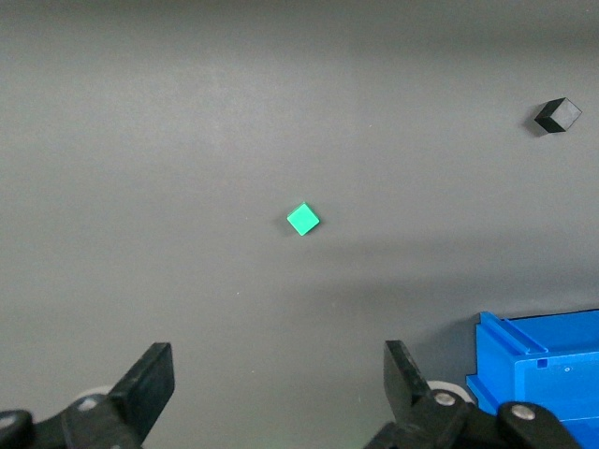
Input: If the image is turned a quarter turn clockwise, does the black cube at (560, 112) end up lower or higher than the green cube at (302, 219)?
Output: lower
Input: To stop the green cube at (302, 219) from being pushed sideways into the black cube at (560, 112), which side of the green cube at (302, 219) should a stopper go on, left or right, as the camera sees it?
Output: right
